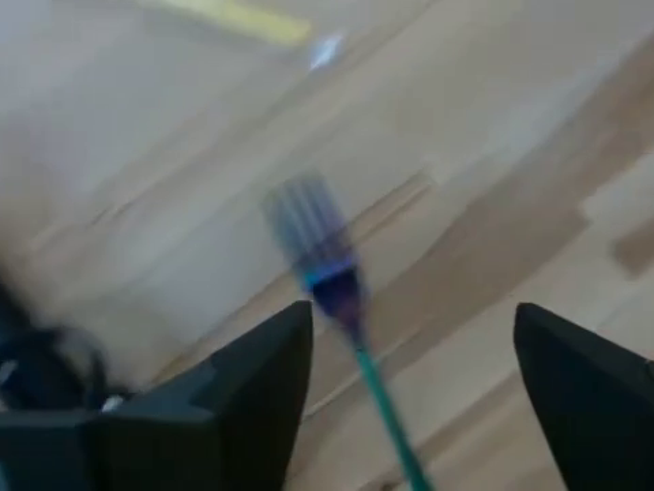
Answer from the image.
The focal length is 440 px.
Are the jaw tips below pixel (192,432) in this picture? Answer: no
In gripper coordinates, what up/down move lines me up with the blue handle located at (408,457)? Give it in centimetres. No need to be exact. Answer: 11 centimetres down
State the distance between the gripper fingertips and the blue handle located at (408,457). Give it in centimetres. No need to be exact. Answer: around 13 centimetres
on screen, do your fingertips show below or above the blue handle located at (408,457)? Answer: above
